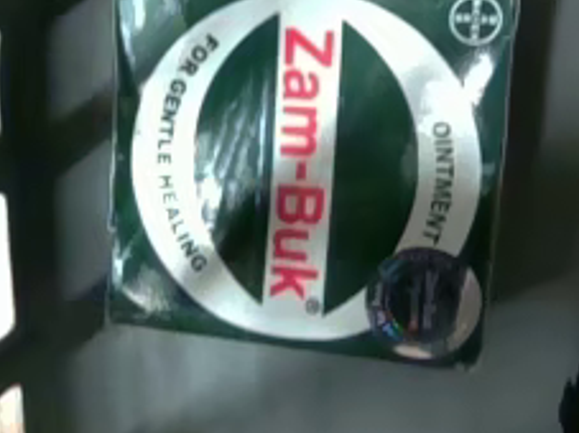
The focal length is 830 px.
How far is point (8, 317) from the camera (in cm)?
14.5
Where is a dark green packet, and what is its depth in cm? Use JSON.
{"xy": [315, 98], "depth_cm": 12.7}
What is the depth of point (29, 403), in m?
0.152
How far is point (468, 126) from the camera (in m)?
0.125
